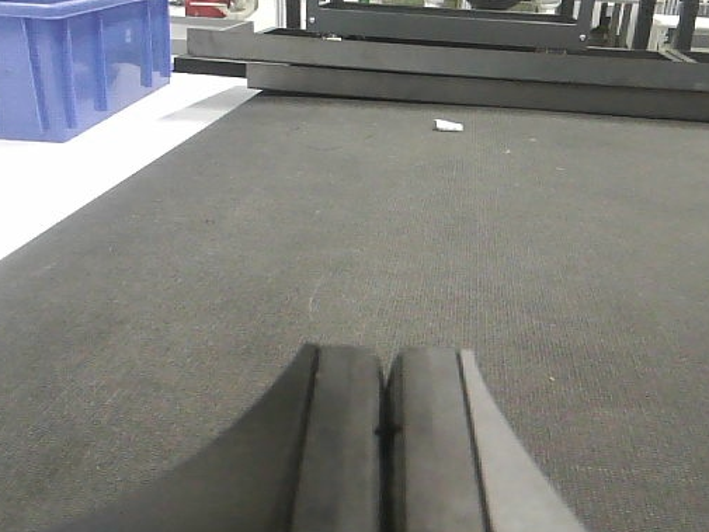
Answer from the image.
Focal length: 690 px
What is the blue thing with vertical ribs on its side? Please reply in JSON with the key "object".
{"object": "plastic bin"}

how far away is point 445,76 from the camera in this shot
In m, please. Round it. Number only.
0.98

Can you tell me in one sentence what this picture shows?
A gripper's two dark fingers reach out over a mostly bare, dark grey mat-like surface, with a plastic container at the left and a dark metal frame along the back.

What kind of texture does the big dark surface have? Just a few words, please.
Fine, woven-looking texture

